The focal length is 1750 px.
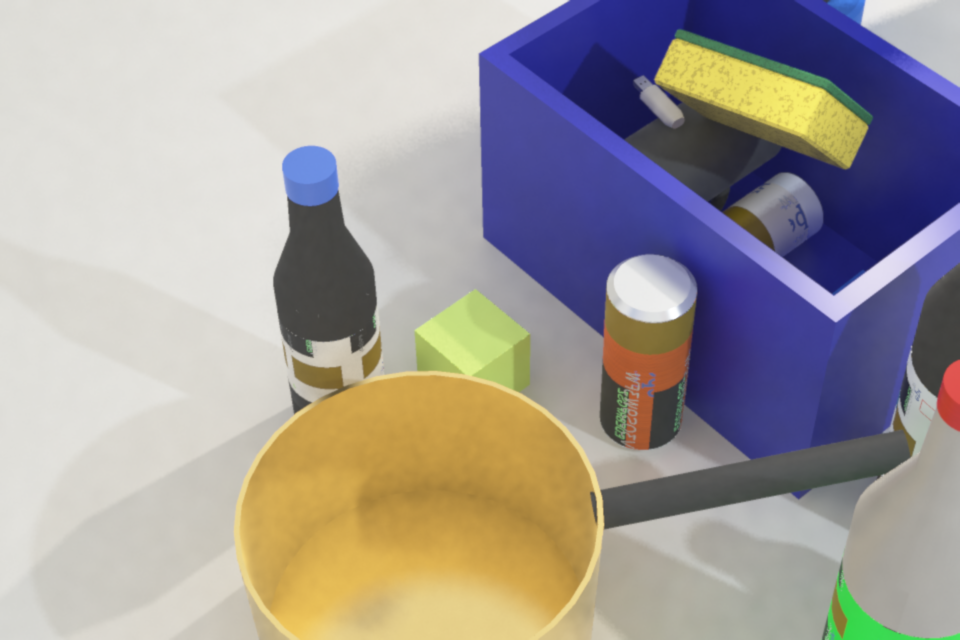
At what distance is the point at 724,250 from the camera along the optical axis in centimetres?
100.7

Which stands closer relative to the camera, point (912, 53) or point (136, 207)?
point (136, 207)

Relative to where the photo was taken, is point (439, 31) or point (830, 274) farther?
point (439, 31)

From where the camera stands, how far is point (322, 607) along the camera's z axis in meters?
1.039

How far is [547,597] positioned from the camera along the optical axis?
1.041m

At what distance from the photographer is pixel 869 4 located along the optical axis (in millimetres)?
1396

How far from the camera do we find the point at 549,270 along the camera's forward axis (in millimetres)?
1186

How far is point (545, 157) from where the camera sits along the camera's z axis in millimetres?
1111

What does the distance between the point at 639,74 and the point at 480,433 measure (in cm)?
32.2

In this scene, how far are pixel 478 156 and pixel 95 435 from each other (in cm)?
35.4

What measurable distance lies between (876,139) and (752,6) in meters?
0.123

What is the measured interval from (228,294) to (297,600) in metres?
0.256

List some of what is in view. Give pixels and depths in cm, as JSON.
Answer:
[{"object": "cube", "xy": [475, 343], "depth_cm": 110.7}, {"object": "plug", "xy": [659, 103], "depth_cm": 115.8}]

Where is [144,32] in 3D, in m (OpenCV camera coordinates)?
(-0.266, -0.228, 1.390)

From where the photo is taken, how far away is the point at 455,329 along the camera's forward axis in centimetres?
111.4

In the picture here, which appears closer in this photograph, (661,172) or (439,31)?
(661,172)

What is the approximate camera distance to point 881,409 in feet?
3.586

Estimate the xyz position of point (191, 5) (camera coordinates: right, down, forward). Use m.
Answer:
(-0.233, -0.253, 1.411)
